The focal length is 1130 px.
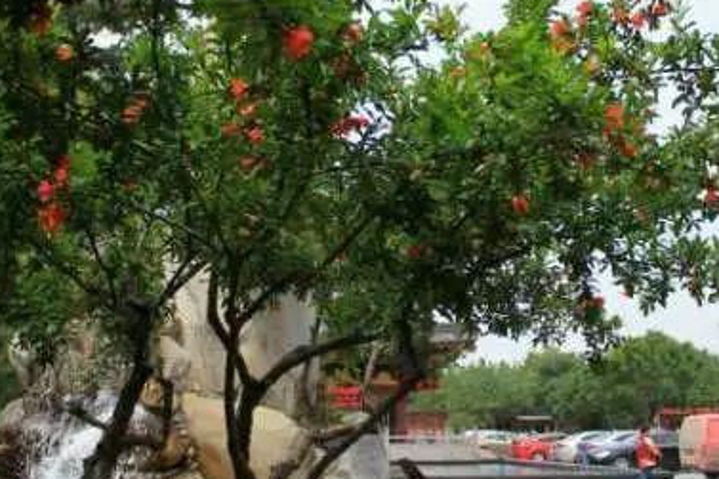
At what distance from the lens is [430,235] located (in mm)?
6335

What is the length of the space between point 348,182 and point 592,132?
5.45 ft

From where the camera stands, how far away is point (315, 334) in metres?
9.44

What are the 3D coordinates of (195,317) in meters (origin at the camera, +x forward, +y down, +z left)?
(14.33, 0.98, 2.07)

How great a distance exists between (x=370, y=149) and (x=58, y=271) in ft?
9.07

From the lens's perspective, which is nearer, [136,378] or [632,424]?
[136,378]

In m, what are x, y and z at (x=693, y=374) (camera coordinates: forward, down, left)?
(73.14, 8.79, -21.70)

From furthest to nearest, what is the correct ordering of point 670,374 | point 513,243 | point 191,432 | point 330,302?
point 670,374
point 191,432
point 330,302
point 513,243

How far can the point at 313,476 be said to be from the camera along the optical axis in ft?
27.3

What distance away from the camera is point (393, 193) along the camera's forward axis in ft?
19.4

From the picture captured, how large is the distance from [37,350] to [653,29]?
183 inches

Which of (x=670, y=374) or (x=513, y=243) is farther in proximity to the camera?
(x=670, y=374)

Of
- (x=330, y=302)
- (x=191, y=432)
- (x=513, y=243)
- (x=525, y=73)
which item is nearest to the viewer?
(x=525, y=73)

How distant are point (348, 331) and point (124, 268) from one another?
1.66 m

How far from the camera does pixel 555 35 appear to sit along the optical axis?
6655 millimetres

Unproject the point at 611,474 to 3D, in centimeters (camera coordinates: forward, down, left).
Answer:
(2828, 585, -629)

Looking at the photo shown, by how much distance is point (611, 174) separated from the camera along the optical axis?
652cm

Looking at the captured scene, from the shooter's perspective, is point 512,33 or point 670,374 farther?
point 670,374

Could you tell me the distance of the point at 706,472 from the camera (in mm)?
32143

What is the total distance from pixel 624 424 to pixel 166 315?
73.0 meters

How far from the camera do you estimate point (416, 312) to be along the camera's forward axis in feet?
22.2

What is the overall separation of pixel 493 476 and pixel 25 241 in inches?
932

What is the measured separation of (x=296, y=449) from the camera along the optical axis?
10.1 m
